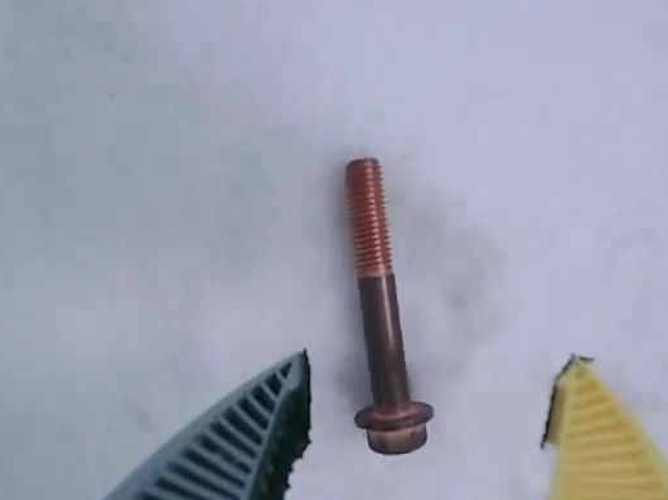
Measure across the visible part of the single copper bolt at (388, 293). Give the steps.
True span ≈ 6.7 cm
Opposite edges: (385, 196), (395, 454)
Span in the image = √((395 − 385)² + (454 − 196)²) = 258 px
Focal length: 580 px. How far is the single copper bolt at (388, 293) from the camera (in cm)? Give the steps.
Depth = focal length × true span ÷ span in the image = 580 × 6.7 ÷ 258 = 15.1 cm
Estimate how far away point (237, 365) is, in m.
0.16
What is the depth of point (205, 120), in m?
0.15
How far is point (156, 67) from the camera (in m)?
0.15
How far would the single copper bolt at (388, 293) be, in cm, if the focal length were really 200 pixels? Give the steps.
Depth = focal length × true span ÷ span in the image = 200 × 6.7 ÷ 258 = 5.2 cm
